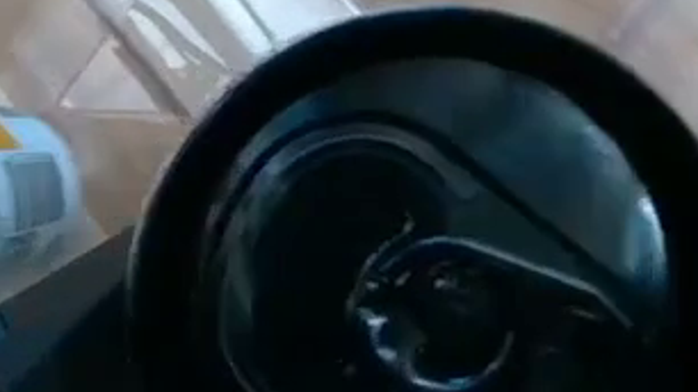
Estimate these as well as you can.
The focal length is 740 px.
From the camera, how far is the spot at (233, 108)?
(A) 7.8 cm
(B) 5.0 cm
A
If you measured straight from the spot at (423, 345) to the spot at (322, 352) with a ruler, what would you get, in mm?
10 mm.
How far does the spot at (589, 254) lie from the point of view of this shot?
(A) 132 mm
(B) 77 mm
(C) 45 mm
B
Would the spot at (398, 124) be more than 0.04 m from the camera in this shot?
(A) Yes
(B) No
A
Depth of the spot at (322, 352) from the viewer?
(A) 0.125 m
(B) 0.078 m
B
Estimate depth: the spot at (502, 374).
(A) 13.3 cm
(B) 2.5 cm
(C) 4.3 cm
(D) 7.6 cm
D
